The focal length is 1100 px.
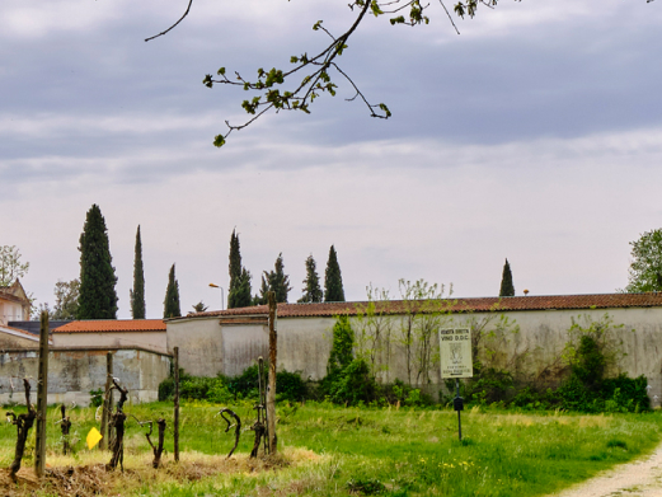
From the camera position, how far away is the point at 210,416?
29387 millimetres

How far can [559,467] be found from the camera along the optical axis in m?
20.0

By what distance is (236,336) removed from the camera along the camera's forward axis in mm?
42886

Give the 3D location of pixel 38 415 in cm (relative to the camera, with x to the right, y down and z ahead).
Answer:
(-357, 210, 1394)

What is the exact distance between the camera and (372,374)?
4041cm

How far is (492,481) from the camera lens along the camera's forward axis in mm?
16693

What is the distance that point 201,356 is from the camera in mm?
43924

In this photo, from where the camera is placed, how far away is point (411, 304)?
4123cm

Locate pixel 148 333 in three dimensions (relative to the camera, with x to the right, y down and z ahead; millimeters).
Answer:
(-9152, 4483, 57128)

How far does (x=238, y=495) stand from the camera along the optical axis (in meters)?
12.3

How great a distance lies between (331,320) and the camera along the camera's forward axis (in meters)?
42.6
